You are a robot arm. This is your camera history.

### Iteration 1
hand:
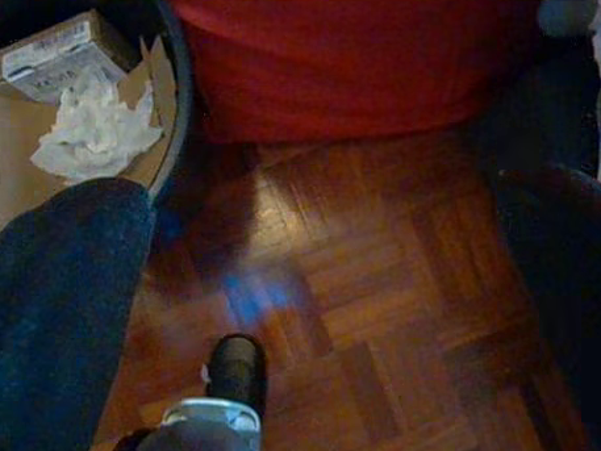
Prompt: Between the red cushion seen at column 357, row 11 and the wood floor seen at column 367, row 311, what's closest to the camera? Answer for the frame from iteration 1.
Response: red cushion

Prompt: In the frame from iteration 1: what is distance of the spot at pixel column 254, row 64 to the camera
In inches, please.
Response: 18.1


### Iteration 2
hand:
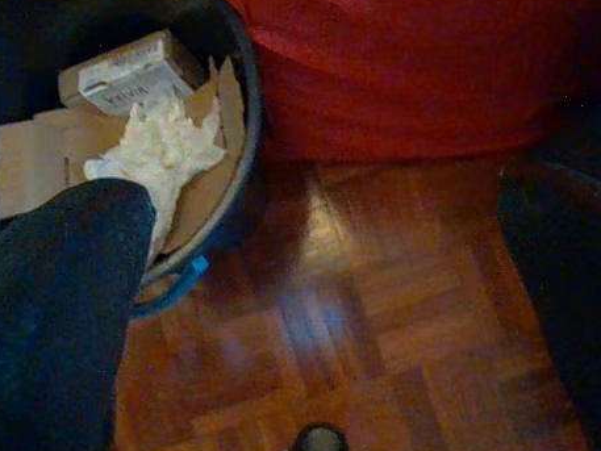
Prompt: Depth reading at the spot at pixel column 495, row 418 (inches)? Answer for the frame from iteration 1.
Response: 24.9

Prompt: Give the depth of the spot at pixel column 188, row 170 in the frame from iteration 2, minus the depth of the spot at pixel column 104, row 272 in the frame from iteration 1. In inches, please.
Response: 16.9


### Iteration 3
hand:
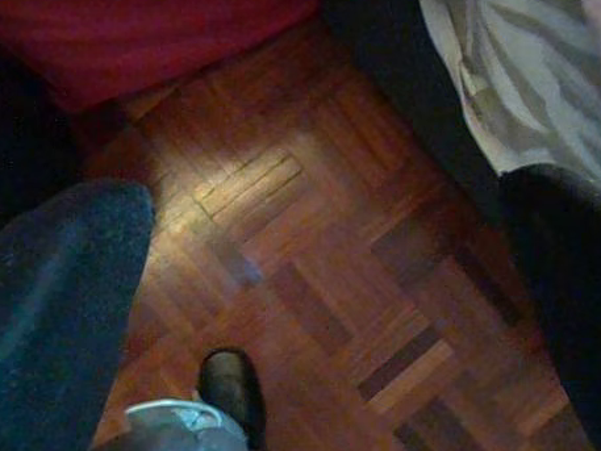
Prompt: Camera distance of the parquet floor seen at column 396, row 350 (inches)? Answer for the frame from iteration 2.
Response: 24.8

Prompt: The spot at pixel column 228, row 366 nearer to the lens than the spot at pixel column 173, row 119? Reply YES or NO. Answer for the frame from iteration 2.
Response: NO

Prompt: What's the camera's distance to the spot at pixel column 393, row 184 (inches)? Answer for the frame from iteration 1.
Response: 25.7

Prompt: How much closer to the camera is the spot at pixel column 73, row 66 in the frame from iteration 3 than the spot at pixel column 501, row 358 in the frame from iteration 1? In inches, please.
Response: 4.2

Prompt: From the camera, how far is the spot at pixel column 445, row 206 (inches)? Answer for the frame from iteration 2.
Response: 25.0

